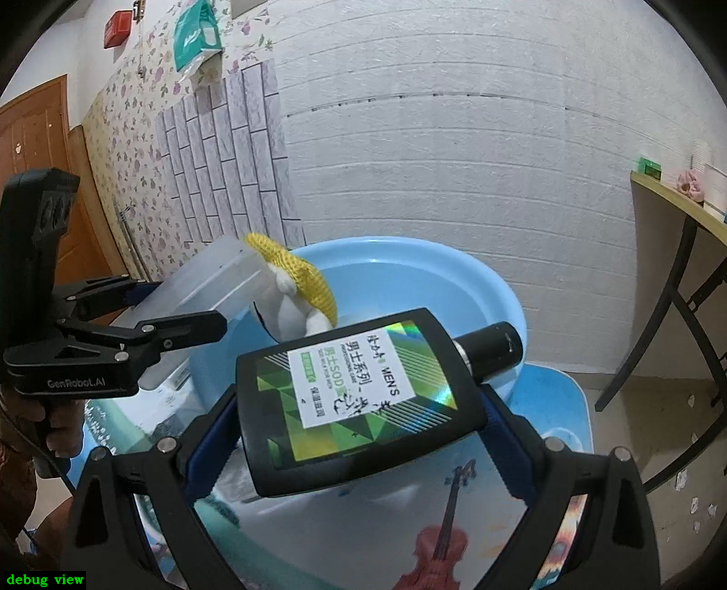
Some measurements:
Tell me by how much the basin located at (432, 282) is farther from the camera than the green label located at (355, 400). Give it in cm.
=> 18.4
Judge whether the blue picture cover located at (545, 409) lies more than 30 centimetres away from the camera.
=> no
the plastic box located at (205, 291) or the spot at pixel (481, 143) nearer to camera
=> plastic box located at (205, 291)
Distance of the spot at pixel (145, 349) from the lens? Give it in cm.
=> 9.5
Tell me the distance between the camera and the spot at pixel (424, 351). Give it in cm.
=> 10.2
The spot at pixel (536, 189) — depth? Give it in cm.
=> 50.0
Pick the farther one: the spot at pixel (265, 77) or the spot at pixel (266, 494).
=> spot at pixel (265, 77)
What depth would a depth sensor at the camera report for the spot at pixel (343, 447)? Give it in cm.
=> 8.0
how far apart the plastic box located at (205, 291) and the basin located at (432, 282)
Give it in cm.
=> 20.8
